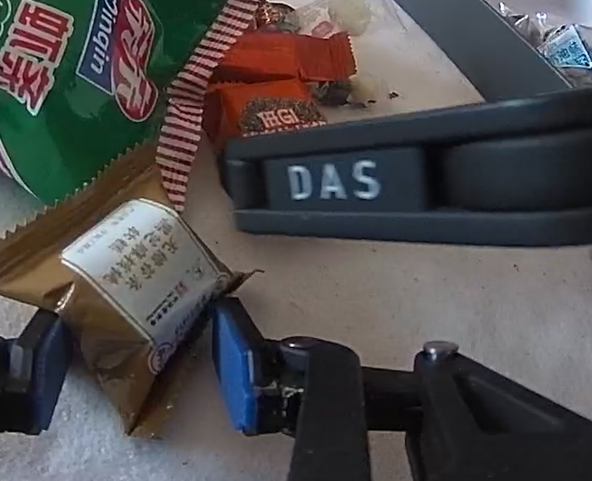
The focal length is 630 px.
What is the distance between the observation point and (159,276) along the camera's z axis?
0.147m

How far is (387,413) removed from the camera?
103 millimetres

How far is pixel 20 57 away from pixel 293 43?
0.122m

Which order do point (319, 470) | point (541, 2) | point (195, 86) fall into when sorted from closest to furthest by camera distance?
1. point (319, 470)
2. point (195, 86)
3. point (541, 2)

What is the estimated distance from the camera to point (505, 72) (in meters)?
0.291

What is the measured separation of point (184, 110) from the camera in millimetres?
203

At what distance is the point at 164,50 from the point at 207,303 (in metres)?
0.087

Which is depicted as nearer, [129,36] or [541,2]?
[129,36]

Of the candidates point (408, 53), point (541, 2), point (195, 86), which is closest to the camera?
point (195, 86)

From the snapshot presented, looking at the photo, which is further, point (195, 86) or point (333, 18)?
point (333, 18)

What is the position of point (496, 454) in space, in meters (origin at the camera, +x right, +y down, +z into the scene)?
(0.026, 0.026, 0.073)

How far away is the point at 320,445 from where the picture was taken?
7.8cm

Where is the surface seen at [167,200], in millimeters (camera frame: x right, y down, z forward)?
(-33, -10, 162)

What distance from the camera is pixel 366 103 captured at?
0.275 metres

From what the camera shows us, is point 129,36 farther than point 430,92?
No

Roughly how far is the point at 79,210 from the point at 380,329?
0.100 meters

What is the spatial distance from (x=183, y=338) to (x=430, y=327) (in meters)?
0.088

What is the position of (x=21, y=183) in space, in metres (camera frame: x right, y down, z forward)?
(-0.082, -0.016, 0.176)

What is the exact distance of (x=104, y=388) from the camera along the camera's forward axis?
0.476ft

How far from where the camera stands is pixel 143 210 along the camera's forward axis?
0.154 metres

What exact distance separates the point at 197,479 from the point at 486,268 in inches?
5.12

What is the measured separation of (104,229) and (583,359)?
170mm

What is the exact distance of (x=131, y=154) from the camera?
0.165m
